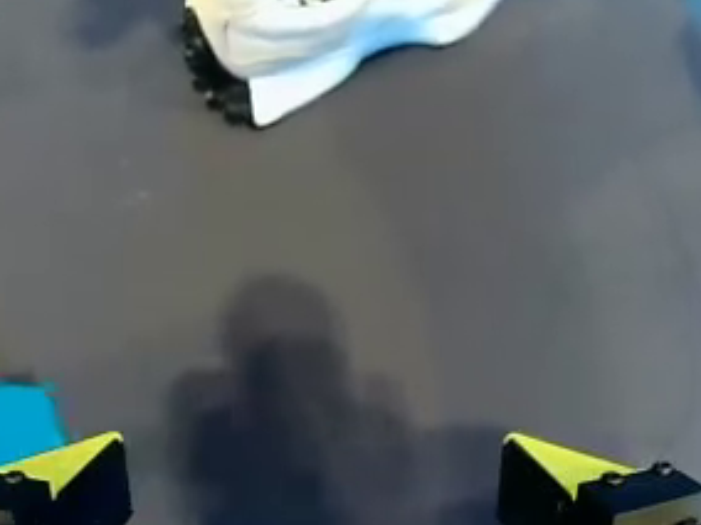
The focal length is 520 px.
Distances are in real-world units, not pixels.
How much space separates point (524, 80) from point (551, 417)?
242mm

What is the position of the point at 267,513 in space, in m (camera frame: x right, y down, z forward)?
(-0.047, 0.151, 0.284)

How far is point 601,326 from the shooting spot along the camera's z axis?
12.94 inches

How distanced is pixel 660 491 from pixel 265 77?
28.8 cm

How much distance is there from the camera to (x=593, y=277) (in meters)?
0.34

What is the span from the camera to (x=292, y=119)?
33.4 centimetres

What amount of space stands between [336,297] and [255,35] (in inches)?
6.25

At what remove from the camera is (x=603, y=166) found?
0.35 metres

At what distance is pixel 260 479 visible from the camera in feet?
0.94

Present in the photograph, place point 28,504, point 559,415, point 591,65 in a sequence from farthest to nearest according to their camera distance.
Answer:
point 591,65 → point 559,415 → point 28,504

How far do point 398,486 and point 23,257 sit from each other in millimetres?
282

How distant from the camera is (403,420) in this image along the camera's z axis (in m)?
0.30

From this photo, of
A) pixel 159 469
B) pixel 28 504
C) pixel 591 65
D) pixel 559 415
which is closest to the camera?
pixel 28 504

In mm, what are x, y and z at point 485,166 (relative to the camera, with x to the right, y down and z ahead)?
(92, -65, 342)

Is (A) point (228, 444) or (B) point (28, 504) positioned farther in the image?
(A) point (228, 444)

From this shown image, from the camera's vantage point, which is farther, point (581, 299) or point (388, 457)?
point (581, 299)

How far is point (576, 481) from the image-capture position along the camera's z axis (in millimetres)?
88

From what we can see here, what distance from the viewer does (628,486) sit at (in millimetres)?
79

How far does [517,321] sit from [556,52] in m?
0.22

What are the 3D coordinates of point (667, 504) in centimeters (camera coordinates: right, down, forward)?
(5.4, 4.1, 7.0)

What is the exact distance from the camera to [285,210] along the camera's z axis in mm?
322

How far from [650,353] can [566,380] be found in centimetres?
7.5

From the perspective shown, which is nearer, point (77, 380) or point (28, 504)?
point (28, 504)
